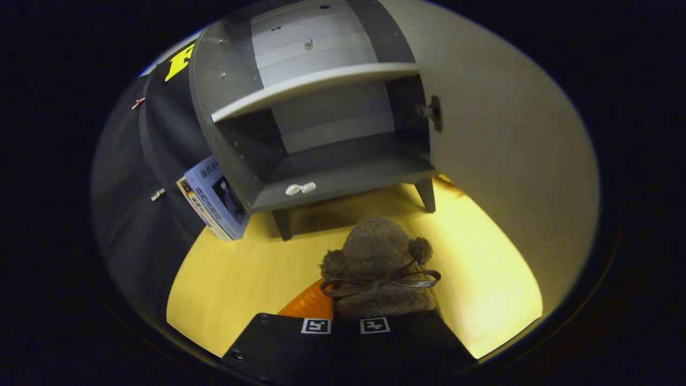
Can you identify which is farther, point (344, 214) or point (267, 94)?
point (344, 214)

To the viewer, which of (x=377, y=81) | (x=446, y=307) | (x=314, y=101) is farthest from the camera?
(x=314, y=101)

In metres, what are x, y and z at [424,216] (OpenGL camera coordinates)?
(0.163, -0.040, -0.348)

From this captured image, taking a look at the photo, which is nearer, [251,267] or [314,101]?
[251,267]

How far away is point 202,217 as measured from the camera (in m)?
0.34

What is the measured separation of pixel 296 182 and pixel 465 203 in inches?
14.93

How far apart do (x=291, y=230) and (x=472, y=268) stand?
390 millimetres

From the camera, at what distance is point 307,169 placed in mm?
378

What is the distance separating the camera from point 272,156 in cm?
42.1

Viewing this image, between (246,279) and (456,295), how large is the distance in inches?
15.54

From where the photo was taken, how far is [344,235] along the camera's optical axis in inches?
13.89

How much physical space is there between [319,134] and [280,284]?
0.48 metres

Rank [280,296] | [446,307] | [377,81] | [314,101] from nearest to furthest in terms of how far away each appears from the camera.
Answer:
[446,307], [280,296], [377,81], [314,101]

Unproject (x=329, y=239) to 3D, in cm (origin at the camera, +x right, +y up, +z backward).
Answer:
(-3.6, -9.4, -35.2)

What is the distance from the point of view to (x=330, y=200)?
47.0 centimetres

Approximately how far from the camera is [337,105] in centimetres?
45.7

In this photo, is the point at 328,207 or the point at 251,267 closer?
the point at 251,267

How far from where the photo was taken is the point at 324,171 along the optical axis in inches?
13.65

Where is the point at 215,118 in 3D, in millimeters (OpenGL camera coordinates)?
(-213, 150, -192)

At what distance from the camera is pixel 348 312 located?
8.5 centimetres

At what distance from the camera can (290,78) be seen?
366mm

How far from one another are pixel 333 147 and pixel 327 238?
0.29 meters

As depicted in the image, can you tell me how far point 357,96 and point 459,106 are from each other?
390mm
